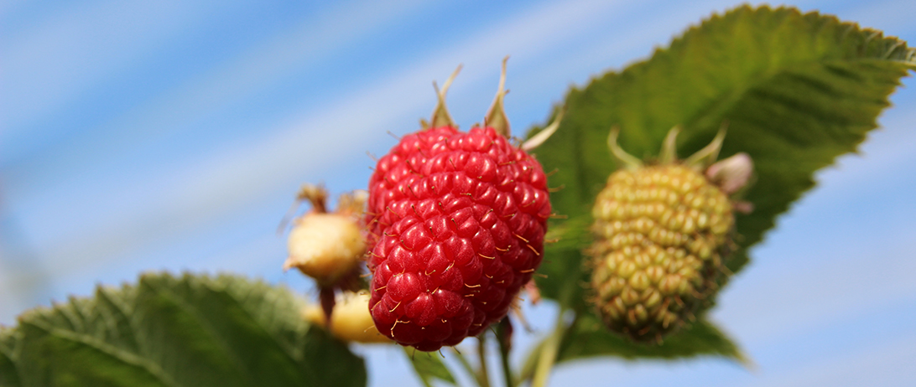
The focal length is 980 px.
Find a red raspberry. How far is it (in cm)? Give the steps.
Position in the image: (451, 231)
Endpoints: (416, 347), (504, 67)
Apparent span = √((504 - 416)² + (347 - 67)²) = 294 px
Actual span ≈ 2.9 cm
Depth = focal length × actual span / apparent span = 980 × 2.9 / 294 = 9.7 cm
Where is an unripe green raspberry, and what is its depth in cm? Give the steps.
Position in the image: (657, 246)
Endpoints: (638, 339), (675, 131)
Apparent span = √((675 - 638)² + (339 - 131)²) = 211 px
Actual span ≈ 2.6 cm
Depth = focal length × actual span / apparent span = 980 × 2.6 / 211 = 12.1 cm
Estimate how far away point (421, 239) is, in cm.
9.6
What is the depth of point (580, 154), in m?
0.149
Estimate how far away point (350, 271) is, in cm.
11.5
